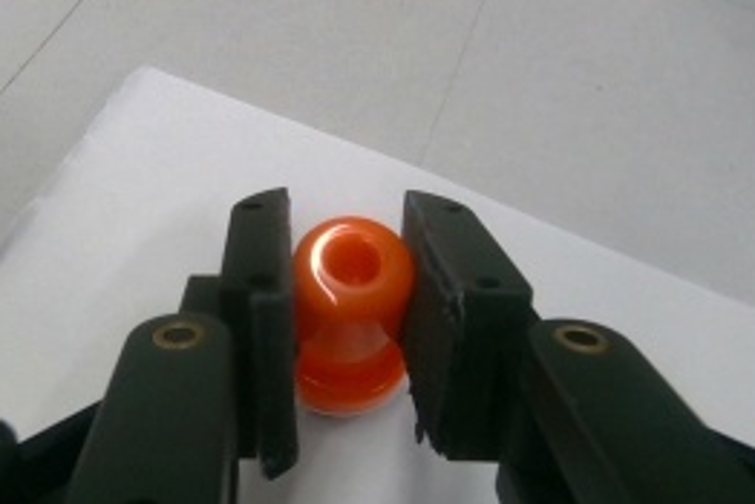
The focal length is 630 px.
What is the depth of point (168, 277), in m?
0.123
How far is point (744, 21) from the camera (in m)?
0.186
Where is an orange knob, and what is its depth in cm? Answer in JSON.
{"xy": [350, 254], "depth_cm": 9.5}
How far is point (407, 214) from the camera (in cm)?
10.1
